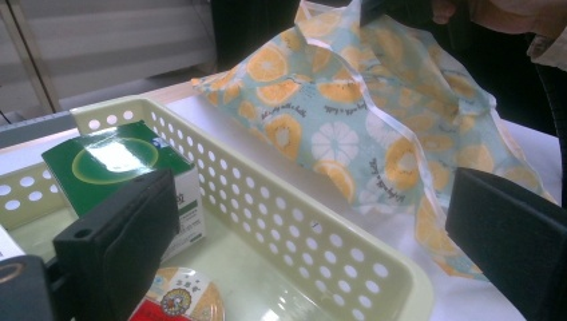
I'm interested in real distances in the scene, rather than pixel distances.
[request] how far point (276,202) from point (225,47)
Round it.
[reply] approximately 150 centimetres
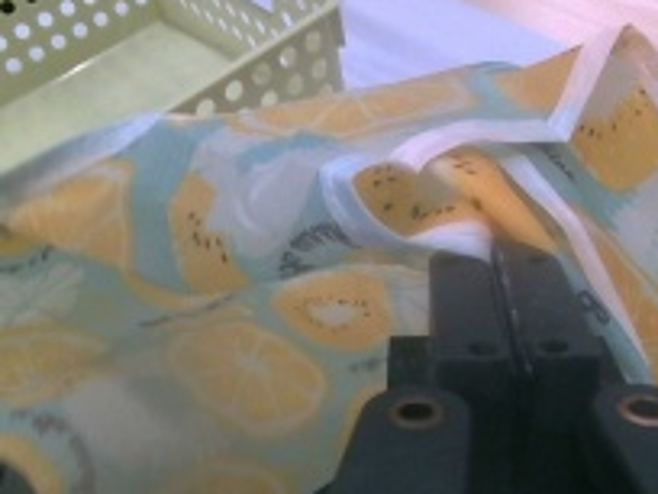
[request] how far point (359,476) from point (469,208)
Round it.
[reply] approximately 9 centimetres
